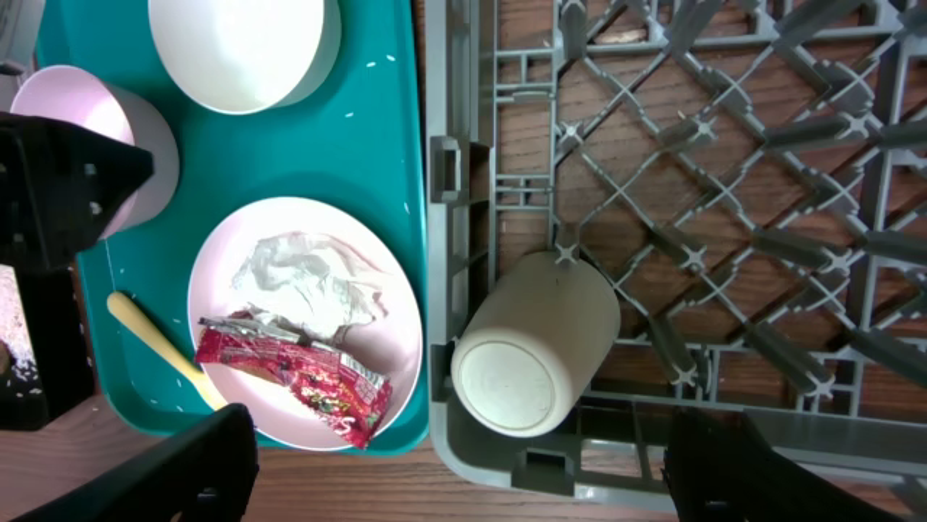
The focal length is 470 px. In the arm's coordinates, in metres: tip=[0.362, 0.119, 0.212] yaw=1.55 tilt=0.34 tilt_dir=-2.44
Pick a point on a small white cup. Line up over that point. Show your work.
Small white cup: at (542, 331)
Where the gripper would land: (529, 273)
Gap right in the picture ≈ 0.010 m
Gap up in the picture ≈ -0.015 m
Picture right, in the arm's axes = (cos(yaw), sin(yaw)) = (cos(1.55), sin(1.55)) = (0.021, 1.000)
Picture up, in the arm's axes = (-sin(yaw), cos(yaw)) = (-1.000, 0.021)
Move = gap right * picture right + gap up * picture up = 0.010 * (0.021, 1.000) + (-0.015) * (-1.000, 0.021) = (0.015, 0.010) m
Goal = tip + move = (0.362, 0.119) + (0.015, 0.010) = (0.377, 0.129) m
Distance to move = sqrt(0.015^2 + 0.010^2) = 0.018 m
Lined up to begin with (within 0.02 m)? 0.018 < 0.02, so yes
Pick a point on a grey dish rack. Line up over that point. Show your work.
Grey dish rack: at (845, 444)
Where the gripper would land: (529, 273)
Gap right in the picture ≈ 0.161 m
Gap up in the picture ≈ -0.081 m
Picture right, in the arm's axes = (cos(yaw), sin(yaw)) = (cos(1.55), sin(1.55)) = (0.021, 1.000)
Picture up, in the arm's axes = (-sin(yaw), cos(yaw)) = (-1.000, 0.021)
Move = gap right * picture right + gap up * picture up = 0.161 * (0.021, 1.000) + (-0.081) * (-1.000, 0.021) = (0.084, 0.159) m
Goal = tip + move = (0.362, 0.119) + (0.084, 0.159) = (0.446, 0.278) m
Distance to move = sqrt(0.084^2 + 0.159^2) = 0.180 m
Lined up to begin with (within 0.02 m)? 0.180 >= 0.02, so no
